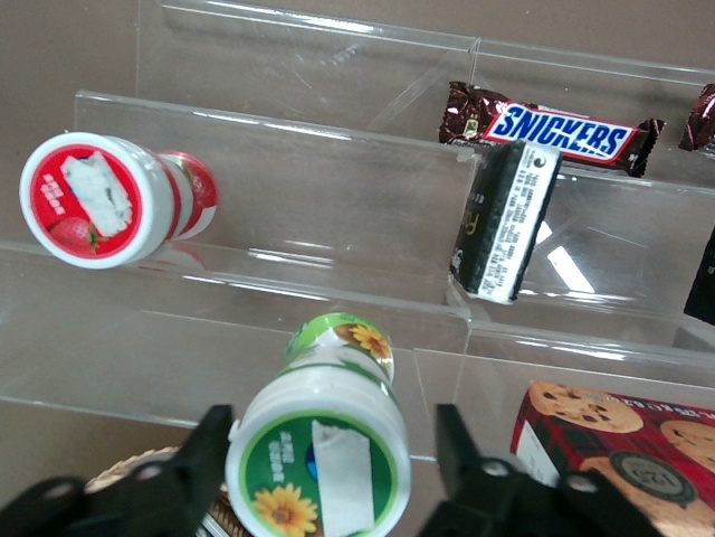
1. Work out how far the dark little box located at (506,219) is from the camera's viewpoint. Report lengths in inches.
7.8
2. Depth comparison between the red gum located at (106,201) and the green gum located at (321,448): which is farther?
red gum
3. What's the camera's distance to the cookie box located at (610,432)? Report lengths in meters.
0.166
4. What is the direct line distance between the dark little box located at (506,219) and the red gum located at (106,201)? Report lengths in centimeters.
17.1
